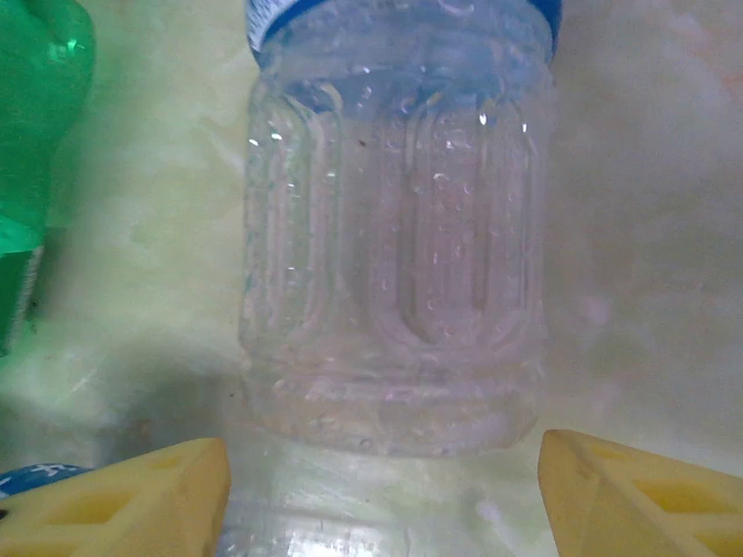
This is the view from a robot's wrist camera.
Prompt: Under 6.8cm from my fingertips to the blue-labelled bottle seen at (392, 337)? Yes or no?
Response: Yes

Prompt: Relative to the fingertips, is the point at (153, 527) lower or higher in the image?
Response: Lower

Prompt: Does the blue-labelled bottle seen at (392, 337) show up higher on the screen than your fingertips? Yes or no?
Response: Yes

